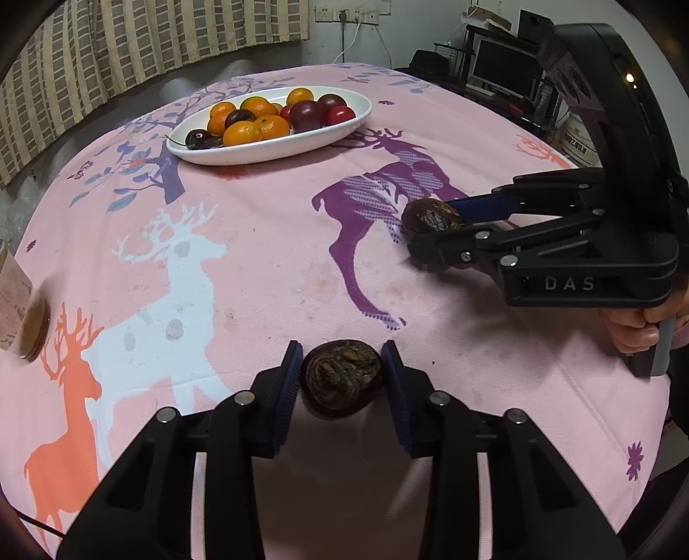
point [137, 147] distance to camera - 12 inches
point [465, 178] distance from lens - 9 inches
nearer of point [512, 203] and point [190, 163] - Point [512, 203]
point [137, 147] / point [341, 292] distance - 17 inches
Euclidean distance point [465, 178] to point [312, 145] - 6 inches
